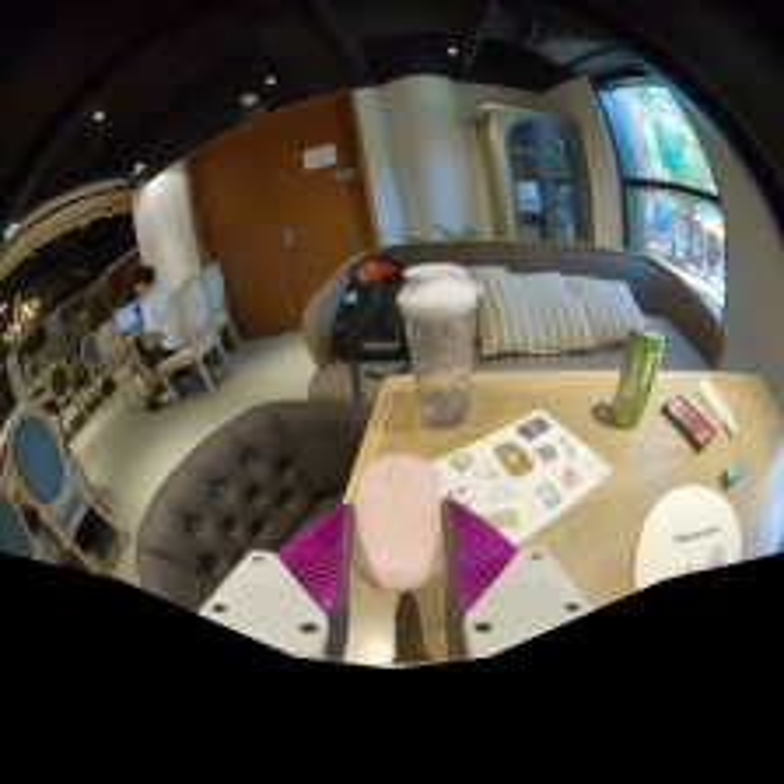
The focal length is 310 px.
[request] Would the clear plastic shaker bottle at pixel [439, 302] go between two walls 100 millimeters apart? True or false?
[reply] True
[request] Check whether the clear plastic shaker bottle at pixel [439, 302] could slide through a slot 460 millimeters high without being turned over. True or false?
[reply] True
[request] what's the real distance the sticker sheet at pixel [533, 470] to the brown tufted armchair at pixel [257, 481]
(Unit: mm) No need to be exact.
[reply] The sticker sheet at pixel [533, 470] and the brown tufted armchair at pixel [257, 481] are 525 millimeters apart.
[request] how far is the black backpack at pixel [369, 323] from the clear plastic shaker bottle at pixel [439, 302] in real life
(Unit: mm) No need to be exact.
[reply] Taking depth into account, the clear plastic shaker bottle at pixel [439, 302] and the black backpack at pixel [369, 323] are 846 millimeters apart.
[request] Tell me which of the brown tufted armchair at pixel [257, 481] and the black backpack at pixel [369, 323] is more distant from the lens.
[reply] Ranking the brown tufted armchair at pixel [257, 481] and the black backpack at pixel [369, 323] by depth, the farther comes out as the black backpack.
